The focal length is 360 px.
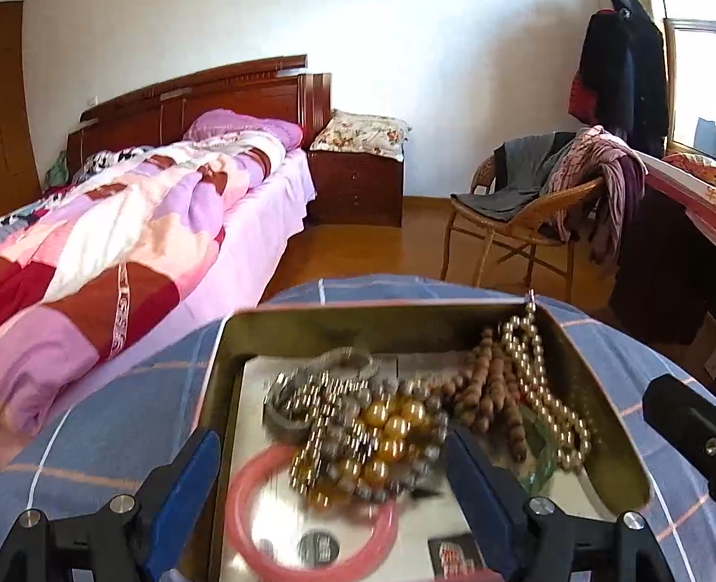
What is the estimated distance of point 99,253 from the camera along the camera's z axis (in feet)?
1.853

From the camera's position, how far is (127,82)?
1888 millimetres

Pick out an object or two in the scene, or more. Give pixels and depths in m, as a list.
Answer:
- tin (384, 319): 0.208 m

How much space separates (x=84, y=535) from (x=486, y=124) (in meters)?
2.530

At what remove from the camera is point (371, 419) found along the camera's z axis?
0.155 m

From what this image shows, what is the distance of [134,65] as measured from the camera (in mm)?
1825

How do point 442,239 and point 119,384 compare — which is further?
point 442,239

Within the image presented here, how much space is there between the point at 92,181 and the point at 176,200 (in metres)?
0.642

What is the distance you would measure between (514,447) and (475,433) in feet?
0.068

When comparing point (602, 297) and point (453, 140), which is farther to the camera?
point (453, 140)

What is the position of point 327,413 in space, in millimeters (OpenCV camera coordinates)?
(-14, 55, 152)

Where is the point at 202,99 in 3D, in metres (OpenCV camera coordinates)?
(-0.948, -1.260, 1.872)

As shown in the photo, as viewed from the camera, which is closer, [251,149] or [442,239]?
[251,149]

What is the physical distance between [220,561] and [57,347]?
0.395 m

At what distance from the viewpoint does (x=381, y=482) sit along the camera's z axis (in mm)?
138

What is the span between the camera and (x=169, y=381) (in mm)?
201

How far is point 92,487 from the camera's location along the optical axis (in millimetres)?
128

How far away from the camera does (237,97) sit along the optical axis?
1.864m
